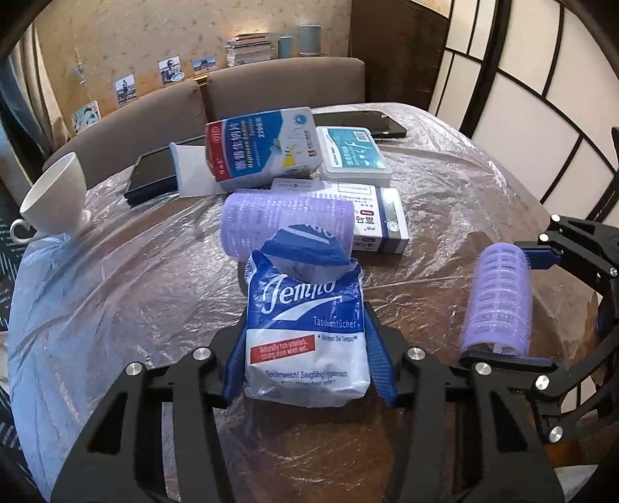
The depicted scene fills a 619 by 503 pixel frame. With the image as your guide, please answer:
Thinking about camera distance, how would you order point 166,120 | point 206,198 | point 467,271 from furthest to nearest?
point 166,120 > point 206,198 > point 467,271

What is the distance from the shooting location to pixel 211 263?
0.475 feet

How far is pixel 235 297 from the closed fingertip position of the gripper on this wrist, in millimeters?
43

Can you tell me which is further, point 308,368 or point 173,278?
point 173,278

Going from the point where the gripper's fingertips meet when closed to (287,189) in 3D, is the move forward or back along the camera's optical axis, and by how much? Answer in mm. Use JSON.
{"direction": "forward", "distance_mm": 30}

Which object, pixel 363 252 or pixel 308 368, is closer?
pixel 308 368

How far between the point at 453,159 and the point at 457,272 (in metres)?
0.17

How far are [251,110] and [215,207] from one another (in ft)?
3.63

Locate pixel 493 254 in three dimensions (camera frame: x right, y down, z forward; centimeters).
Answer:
(12.0, 0.1, 12.0)

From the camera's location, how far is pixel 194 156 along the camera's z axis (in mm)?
145

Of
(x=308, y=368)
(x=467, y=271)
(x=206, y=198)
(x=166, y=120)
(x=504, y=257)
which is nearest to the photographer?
(x=308, y=368)

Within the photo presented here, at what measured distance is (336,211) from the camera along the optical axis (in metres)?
0.12

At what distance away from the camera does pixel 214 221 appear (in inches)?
6.48

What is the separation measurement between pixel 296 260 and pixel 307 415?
7.7 centimetres

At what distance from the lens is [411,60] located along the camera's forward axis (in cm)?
102.4

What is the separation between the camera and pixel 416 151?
230mm

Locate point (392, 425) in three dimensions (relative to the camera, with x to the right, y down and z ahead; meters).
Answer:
(0.043, 0.088, 0.091)

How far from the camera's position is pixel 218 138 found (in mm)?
139

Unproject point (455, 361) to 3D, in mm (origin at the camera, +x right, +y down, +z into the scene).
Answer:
(87, 64, 108)

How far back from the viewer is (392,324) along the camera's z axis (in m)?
0.12

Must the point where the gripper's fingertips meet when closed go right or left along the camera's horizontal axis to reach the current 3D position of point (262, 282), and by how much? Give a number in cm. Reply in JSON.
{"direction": "left", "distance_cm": 2.0}

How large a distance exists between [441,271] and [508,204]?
154 millimetres

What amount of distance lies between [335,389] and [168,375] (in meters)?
0.06

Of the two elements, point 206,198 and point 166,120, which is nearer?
point 206,198

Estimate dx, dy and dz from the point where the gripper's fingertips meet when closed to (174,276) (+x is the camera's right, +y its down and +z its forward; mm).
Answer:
(-86, -19, 7)

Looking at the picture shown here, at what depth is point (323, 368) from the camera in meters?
0.08
